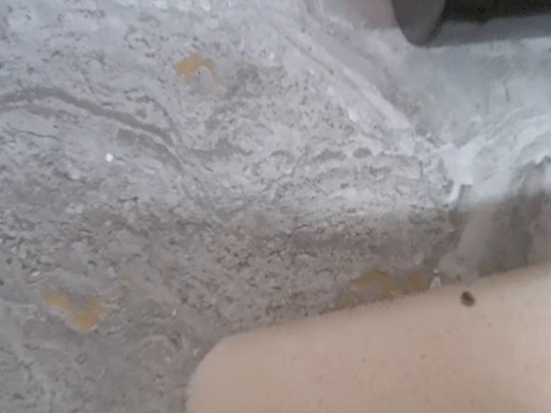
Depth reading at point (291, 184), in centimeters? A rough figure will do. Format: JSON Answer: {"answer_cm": 11}
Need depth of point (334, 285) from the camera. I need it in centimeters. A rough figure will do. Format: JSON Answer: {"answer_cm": 11}
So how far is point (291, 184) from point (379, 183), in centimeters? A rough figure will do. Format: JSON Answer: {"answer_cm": 2}
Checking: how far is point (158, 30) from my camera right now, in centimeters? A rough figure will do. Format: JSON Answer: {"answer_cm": 12}
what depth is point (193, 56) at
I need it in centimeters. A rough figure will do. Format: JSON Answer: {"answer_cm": 12}
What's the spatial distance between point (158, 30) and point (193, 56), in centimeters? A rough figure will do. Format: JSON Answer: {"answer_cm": 1}
